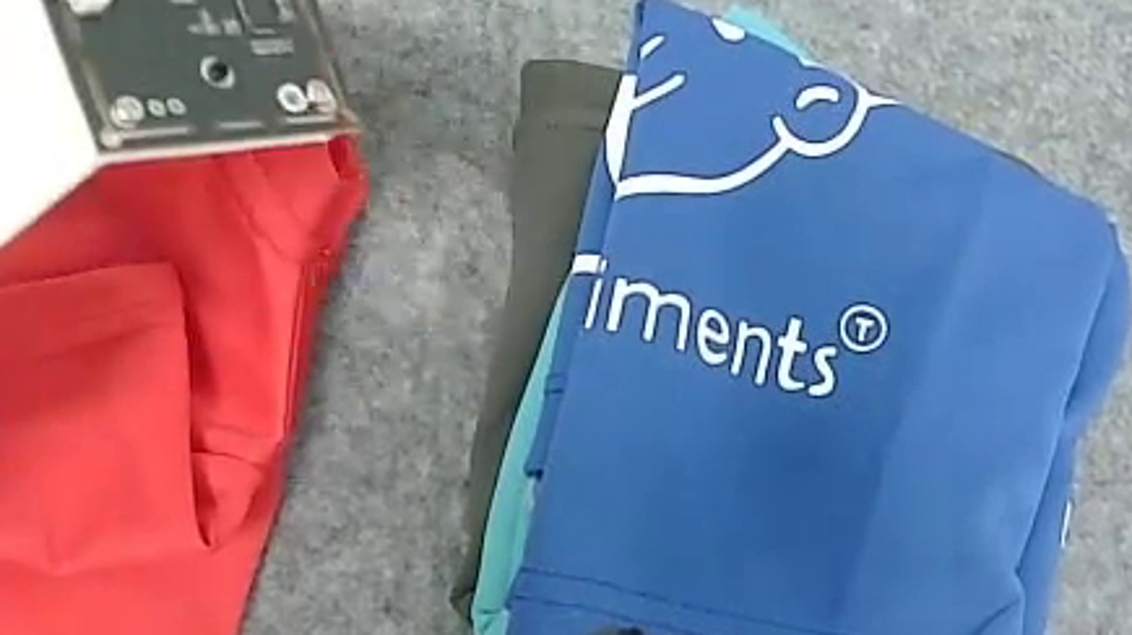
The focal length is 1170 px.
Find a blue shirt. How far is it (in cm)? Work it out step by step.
Position in the image: (834, 396)
Opposite edges: (551, 314), (1073, 468)
Apparent size = √((1073 - 551)² + (468 - 314)²) = 544 px
Real size ≈ 14.0 cm
Distance from the camera = focal length · real size / apparent size = 1170 · 14.0 / 544 = 30.1 cm
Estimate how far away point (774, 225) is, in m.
0.29
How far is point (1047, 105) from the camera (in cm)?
41.0
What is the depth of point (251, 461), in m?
0.28
